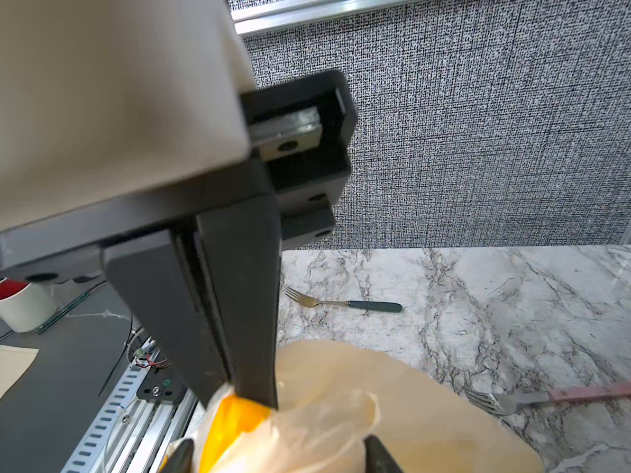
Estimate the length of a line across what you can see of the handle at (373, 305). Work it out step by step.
Physical size ≈ 9.1 cm
Edge pixels: (346, 303), (402, 308)
Apparent size = √((402 - 346)² + (308 - 303)²) = 56 px
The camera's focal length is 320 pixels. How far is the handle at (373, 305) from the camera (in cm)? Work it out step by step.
Depth = focal length · physical size / apparent size = 320 · 9.1 / 56 = 52.0 cm
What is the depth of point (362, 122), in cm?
59.4
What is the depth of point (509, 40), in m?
0.48
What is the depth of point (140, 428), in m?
0.43
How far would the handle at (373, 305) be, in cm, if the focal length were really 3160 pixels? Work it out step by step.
Depth = focal length · physical size / apparent size = 3160 · 9.1 / 56 = 513.5 cm
